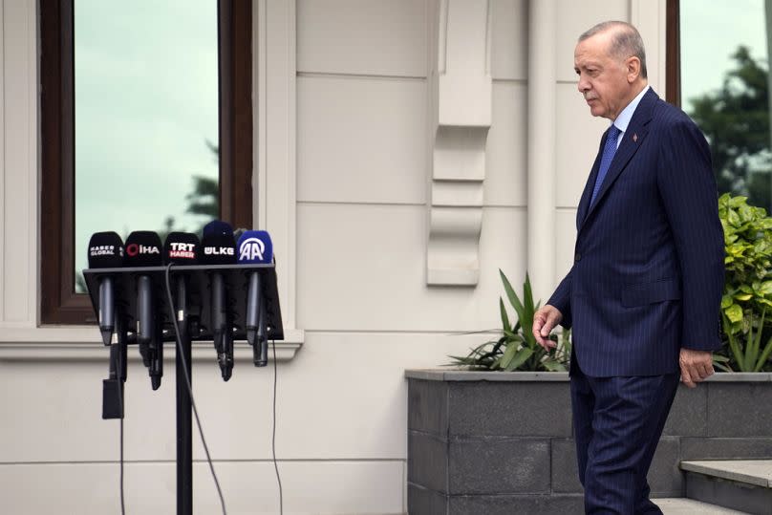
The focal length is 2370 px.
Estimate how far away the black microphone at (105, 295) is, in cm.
655.9
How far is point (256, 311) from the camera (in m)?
6.645
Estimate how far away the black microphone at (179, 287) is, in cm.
657.4
